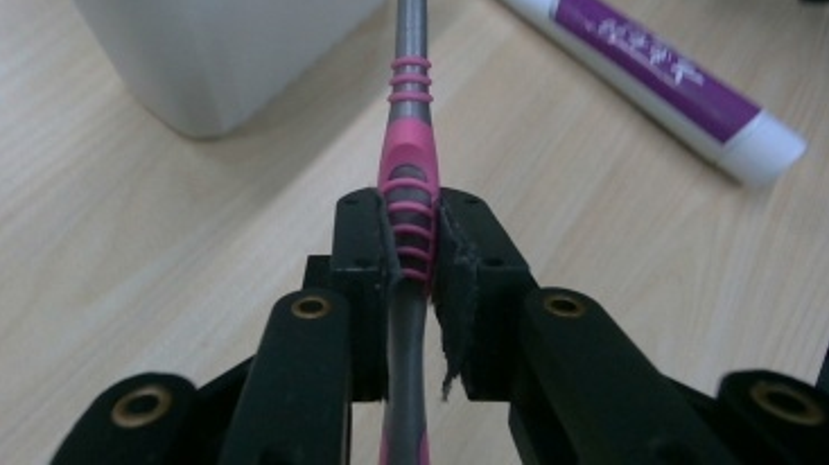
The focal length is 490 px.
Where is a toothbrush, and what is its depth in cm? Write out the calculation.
Location: (409, 159)
Edges: (382, 194), (437, 193)
Size in pixels = √((437 - 382)² + (194 - 193)²) = 55 px
Physical size ≈ 1.1 cm
Depth = focal length × physical size / size in pixels = 490 × 1.1 / 55 = 9.8 cm
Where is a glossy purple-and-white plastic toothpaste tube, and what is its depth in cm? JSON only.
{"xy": [735, 134], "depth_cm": 21.6}
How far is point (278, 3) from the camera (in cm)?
19.0
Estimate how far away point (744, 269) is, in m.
0.216
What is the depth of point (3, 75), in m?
0.231
